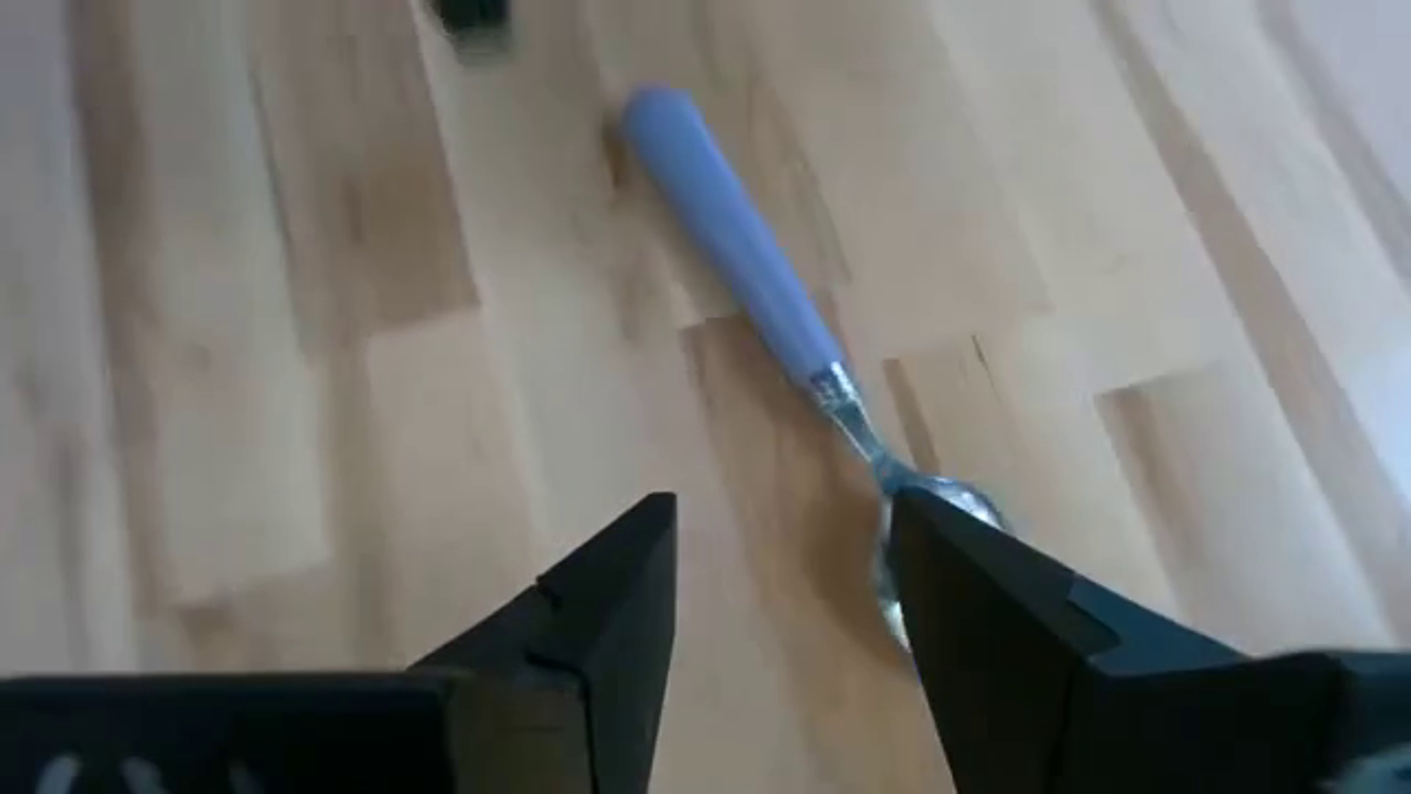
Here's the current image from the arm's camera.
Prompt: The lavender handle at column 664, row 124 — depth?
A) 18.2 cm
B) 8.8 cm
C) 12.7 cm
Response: A

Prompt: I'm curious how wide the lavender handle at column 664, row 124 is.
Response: 1.7 cm

